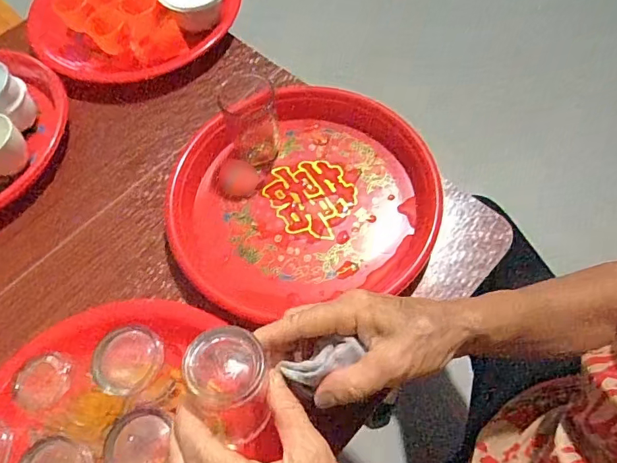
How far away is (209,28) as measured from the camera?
0.565 m

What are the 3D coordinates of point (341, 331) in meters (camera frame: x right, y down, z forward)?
(0.021, 0.064, 0.303)

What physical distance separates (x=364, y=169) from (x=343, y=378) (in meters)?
0.252

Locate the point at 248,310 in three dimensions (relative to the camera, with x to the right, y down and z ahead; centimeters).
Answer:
(-5.1, 6.6, 39.7)

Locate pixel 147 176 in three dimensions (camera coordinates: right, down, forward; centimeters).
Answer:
(-17.0, -5.8, 49.6)

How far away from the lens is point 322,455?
0.276 meters

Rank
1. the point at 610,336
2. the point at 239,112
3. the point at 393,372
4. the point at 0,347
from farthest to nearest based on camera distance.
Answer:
the point at 239,112 > the point at 0,347 > the point at 610,336 > the point at 393,372

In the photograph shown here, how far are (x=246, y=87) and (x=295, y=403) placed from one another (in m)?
0.361

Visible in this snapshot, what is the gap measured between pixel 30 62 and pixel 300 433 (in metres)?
0.527

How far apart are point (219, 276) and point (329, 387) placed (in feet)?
0.565

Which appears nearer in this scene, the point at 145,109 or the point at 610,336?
the point at 610,336

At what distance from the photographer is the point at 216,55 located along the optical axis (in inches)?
22.33

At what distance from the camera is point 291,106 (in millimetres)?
507

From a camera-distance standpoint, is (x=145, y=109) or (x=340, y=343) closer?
(x=340, y=343)

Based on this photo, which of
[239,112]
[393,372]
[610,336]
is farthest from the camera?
[239,112]

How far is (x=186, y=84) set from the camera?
55.7 centimetres

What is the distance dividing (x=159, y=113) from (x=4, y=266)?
0.224 meters

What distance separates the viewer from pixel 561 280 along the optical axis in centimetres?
37.1

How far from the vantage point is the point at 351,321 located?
0.298m

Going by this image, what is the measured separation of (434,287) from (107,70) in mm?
438

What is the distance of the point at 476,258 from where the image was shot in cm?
43.8

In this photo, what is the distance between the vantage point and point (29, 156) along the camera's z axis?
50.3 cm
